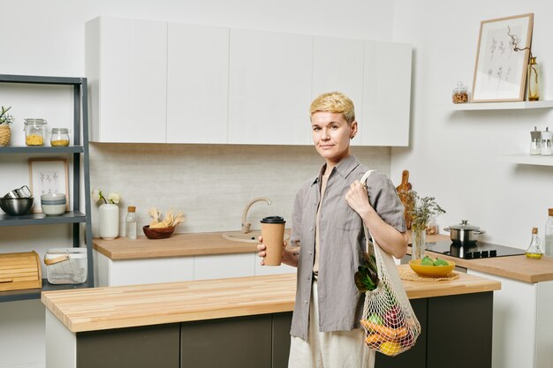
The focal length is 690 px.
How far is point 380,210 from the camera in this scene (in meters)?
2.18

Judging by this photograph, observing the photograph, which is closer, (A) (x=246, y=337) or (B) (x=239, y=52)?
(A) (x=246, y=337)

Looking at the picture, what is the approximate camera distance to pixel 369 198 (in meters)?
2.20

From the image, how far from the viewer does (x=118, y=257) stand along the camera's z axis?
4055 millimetres

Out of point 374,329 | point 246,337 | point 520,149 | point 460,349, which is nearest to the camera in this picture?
point 374,329

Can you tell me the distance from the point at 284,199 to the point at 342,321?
3069 mm

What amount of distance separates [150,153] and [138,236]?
22.7 inches

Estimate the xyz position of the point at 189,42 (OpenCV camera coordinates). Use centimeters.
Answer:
(-56, -91, 441)

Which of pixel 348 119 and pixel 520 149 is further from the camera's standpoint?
pixel 520 149

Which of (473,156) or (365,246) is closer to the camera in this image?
(365,246)

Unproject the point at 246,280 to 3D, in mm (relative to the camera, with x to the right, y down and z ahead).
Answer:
(-131, 415, 2963)

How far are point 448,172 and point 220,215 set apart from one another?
1.70m

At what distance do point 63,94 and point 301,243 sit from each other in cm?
269

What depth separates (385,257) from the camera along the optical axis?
7.15 ft

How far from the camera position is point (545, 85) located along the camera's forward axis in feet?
13.7

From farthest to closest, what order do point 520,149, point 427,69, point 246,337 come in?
point 427,69 > point 520,149 > point 246,337

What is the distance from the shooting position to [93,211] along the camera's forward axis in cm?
460

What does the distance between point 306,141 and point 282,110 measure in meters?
0.30

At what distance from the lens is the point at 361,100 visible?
5.02 metres

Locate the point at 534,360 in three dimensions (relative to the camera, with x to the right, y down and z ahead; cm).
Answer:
(136, 93, 362)

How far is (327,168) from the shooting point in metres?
2.35

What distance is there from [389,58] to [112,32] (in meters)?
2.06

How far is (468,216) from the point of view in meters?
4.84
